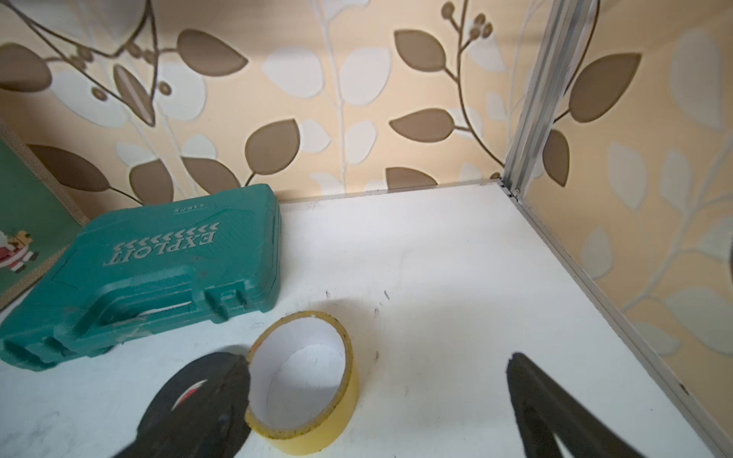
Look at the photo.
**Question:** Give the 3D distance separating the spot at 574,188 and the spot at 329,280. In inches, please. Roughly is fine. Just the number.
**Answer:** 14

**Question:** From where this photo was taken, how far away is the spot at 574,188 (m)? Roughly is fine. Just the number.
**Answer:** 0.34

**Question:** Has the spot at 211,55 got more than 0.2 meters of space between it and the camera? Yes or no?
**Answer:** Yes.

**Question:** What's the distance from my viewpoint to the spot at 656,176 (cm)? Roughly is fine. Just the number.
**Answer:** 25

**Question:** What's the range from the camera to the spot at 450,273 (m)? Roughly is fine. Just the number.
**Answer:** 0.34

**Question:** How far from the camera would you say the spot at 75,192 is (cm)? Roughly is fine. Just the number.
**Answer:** 44

